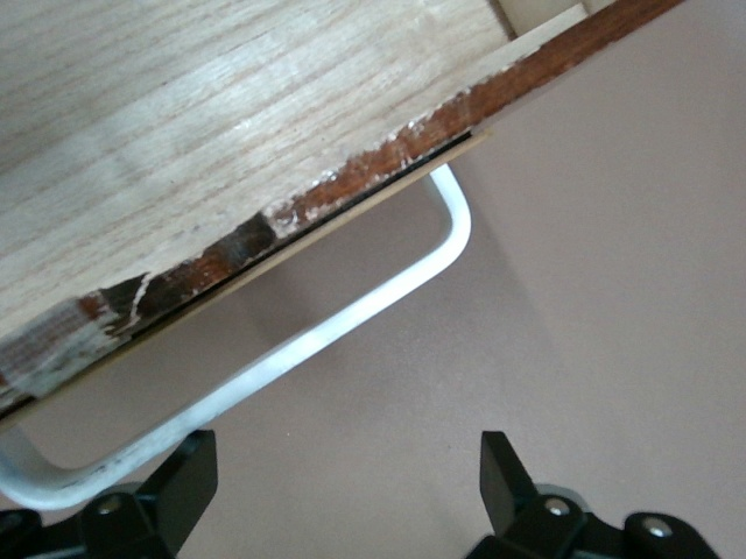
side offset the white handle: 0.09 m to the left
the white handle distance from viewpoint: 0.13 m
